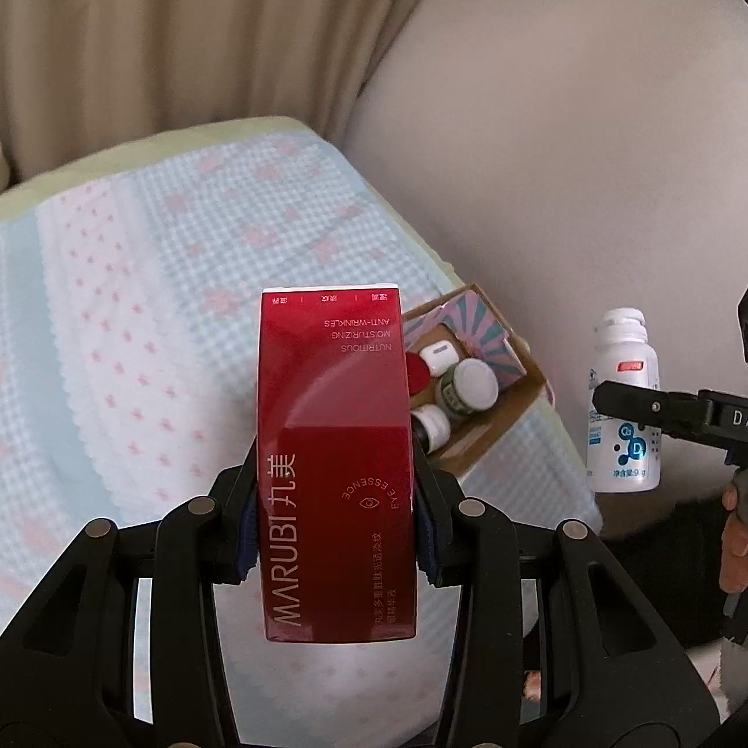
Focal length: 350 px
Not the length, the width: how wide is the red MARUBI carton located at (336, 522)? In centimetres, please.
4.1 cm
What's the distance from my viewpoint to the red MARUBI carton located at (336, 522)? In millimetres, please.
84 mm
